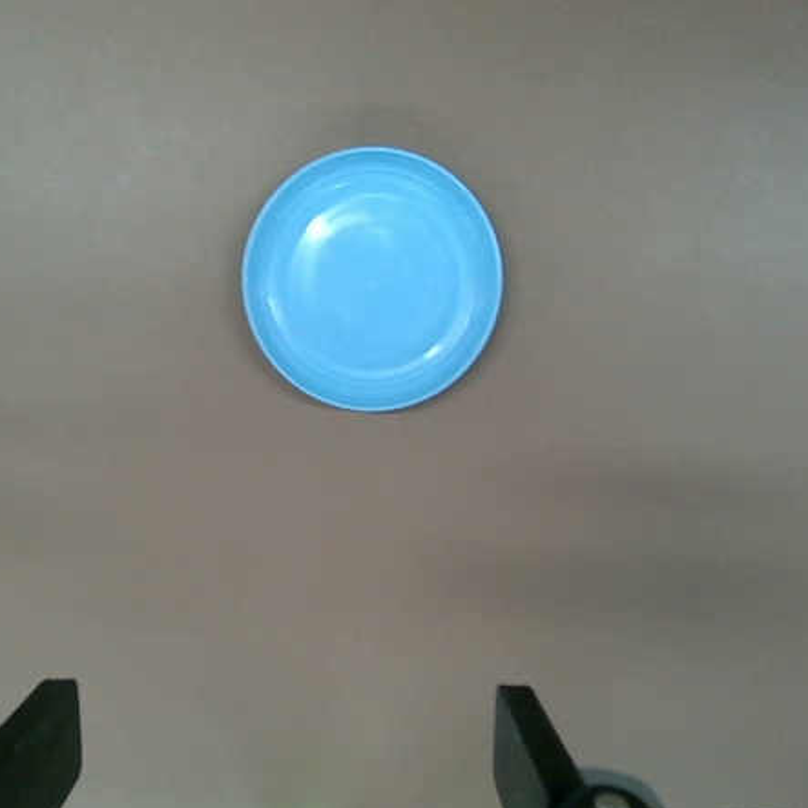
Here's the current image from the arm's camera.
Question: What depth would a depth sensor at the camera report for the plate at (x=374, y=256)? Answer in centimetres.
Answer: 56.0 cm

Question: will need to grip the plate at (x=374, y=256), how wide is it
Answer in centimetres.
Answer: 20.2 cm

